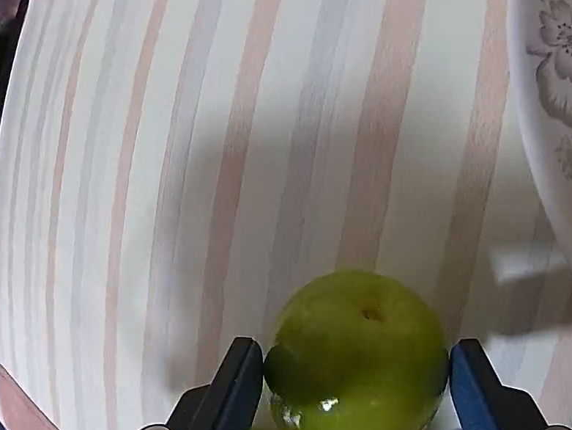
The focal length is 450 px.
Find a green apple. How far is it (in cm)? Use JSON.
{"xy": [355, 365], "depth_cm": 11.3}
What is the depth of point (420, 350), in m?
0.118
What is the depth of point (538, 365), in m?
0.135
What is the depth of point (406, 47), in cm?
15.1
